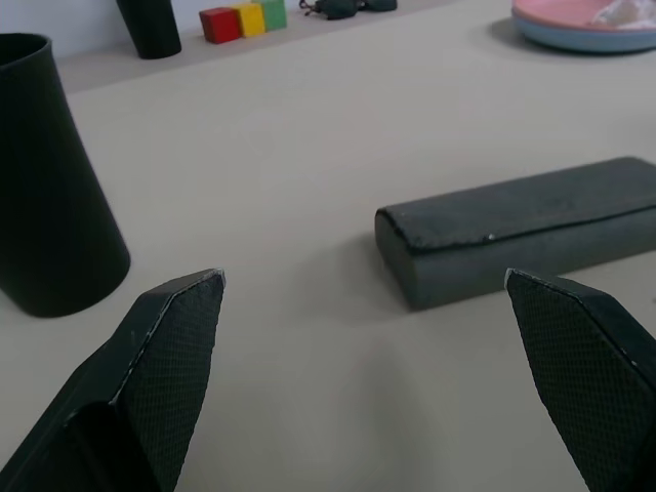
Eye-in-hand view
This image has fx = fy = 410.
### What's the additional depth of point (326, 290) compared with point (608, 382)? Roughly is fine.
5 in.

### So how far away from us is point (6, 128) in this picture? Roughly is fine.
6 in.

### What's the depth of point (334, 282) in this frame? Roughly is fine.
8 in.

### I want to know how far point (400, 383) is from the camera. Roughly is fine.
6 in.

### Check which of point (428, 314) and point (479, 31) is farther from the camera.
Point (479, 31).

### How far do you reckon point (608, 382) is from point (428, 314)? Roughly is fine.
5 in.

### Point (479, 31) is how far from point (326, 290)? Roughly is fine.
19 in.

